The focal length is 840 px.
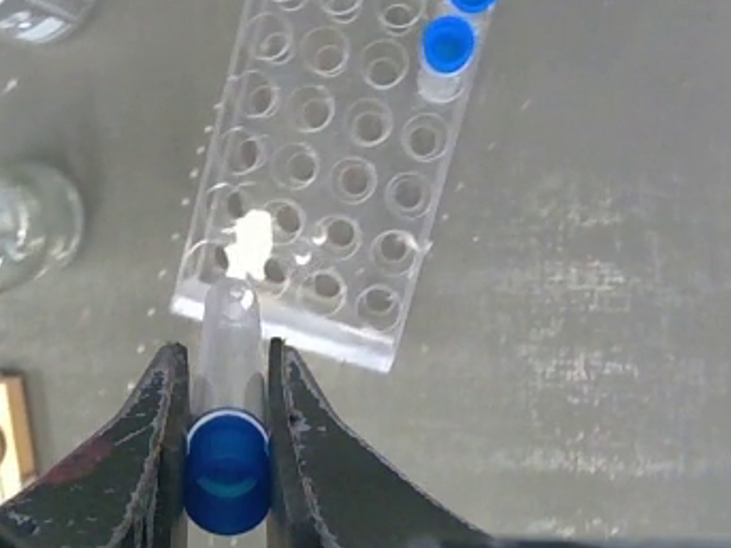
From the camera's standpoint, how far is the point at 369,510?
0.081 meters

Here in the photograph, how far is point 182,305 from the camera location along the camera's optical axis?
10.85 inches

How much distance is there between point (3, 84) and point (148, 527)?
0.274 m

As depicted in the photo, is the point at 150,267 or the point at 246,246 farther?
the point at 150,267

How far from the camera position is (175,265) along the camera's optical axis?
308 mm

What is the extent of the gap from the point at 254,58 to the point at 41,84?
0.082 metres

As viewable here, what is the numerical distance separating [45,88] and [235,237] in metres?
0.098

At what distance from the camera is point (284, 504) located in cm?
8.8

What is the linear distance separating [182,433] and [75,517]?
0.106 feet

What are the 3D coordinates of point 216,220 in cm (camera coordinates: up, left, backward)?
(1.9, 5.2, -28.7)

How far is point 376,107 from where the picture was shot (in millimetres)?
292

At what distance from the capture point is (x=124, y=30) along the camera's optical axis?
29.7 cm

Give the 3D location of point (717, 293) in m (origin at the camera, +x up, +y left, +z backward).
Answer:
(-0.006, -0.119, -0.303)

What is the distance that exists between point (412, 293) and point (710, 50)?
0.423 feet

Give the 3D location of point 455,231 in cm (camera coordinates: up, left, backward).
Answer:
(1.5, -3.1, -30.3)

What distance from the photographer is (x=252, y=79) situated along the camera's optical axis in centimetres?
29.6

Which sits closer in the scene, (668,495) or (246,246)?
(246,246)

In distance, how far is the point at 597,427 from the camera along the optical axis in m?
0.309

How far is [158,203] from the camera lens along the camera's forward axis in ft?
0.999

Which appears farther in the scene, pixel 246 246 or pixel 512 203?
pixel 512 203

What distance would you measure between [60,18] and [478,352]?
18.8cm
